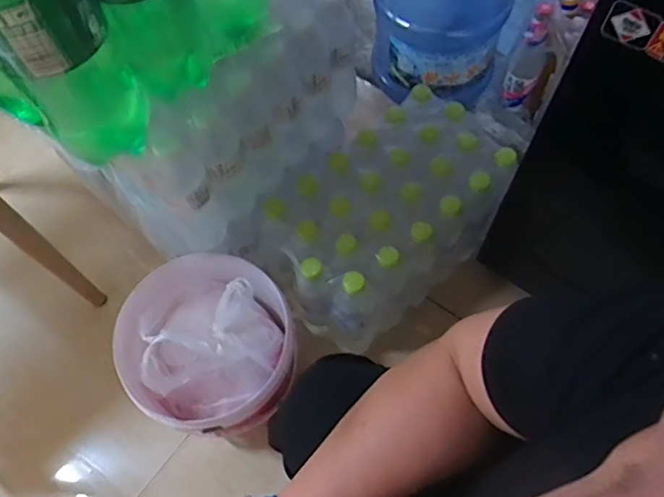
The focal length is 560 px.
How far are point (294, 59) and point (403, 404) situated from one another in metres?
0.49

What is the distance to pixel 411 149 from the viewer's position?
0.87 meters

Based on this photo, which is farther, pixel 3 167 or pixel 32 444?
pixel 3 167

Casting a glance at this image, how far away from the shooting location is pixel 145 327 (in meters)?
0.79

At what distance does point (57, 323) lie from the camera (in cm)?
101.9

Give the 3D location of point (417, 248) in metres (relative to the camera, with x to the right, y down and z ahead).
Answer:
(0.125, 0.001, 0.811)

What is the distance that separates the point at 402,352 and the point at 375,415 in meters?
0.54

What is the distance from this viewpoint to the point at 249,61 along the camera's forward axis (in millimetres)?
676

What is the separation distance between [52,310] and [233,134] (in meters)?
0.57

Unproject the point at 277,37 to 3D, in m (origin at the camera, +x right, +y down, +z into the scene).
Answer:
(-0.067, -0.260, 0.685)

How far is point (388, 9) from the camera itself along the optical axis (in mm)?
1031

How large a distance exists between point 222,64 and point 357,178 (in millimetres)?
309

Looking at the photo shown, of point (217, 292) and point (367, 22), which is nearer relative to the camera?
point (217, 292)

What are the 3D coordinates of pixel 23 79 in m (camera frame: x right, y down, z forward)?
(-0.269, -0.147, 0.486)

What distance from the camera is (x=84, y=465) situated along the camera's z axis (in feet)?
2.97

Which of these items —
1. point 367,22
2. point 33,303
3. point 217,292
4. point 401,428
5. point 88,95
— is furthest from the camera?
point 367,22

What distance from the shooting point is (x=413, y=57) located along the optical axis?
1.04 meters

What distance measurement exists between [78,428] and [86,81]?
0.66 metres

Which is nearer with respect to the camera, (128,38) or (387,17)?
(128,38)

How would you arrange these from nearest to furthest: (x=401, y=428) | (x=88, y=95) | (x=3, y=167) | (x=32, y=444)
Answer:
(x=401, y=428) → (x=88, y=95) → (x=32, y=444) → (x=3, y=167)

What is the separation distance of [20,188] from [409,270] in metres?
0.86

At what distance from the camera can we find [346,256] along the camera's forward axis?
2.666 feet

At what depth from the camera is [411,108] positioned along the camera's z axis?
3.068 feet
